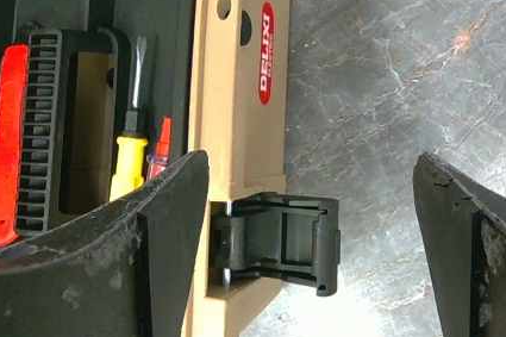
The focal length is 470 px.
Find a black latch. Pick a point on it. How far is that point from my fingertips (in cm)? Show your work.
Where the fingertips would meet: pixel (309, 163), depth: about 14.9 cm
Black latch: pixel (276, 236), depth: about 28.2 cm
Ahead = object depth - fingertip depth = 28.2 - 14.9 = 13.3 cm
Right of the fingertips: about -2.2 cm
Down from the fingertips: about 6.0 cm
Total distance = sqrt(ahead^2 + right^2 + down^2) = sqrt(13.3^2 + (-2.2)^2 + 6.0^2) = 14.8 cm
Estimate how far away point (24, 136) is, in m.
0.282
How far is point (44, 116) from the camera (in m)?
0.284
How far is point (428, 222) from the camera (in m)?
0.132
